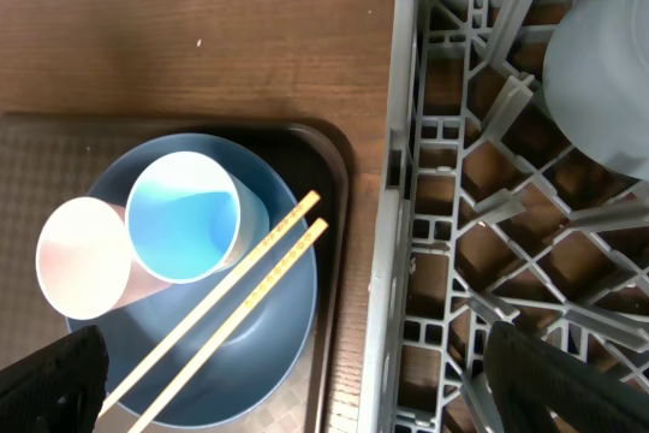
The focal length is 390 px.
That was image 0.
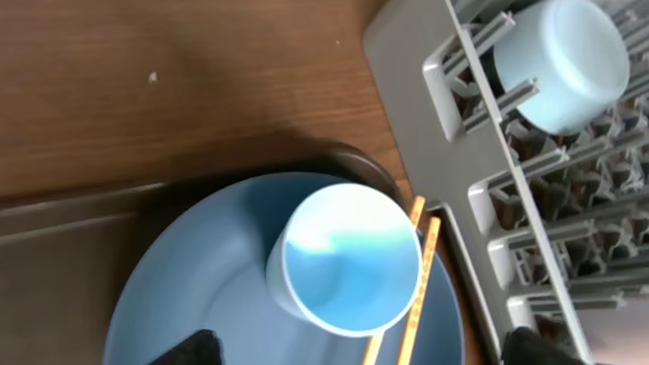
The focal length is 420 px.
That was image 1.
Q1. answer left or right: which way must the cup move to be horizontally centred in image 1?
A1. Left

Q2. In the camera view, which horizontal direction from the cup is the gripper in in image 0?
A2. Right

